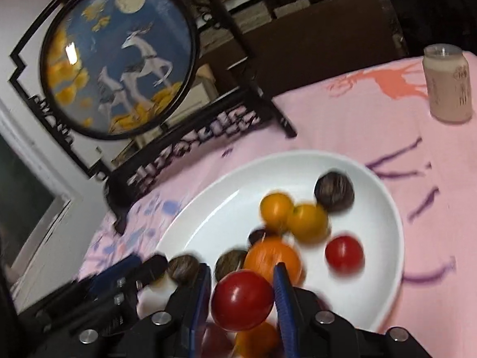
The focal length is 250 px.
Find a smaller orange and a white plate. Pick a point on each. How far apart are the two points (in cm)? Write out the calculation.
Smaller orange: at (277, 205), depth ~ 23.1 cm
White plate: at (218, 219), depth ~ 30.5 cm
Difference across the image ~ 6.4 cm
Depth difference = 30.5 - 23.1 = 7.4 cm
Total distance = sqrt(difference across the image**2 + depth difference**2) = sqrt(6.4**2 + 7.4**2) = 9.8 cm
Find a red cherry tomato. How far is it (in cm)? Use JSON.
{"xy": [343, 253], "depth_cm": 17.1}
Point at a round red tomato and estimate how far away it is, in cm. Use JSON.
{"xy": [243, 297], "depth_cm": 11.0}
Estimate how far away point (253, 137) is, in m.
0.438
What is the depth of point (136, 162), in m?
0.455
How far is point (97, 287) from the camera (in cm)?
17.0
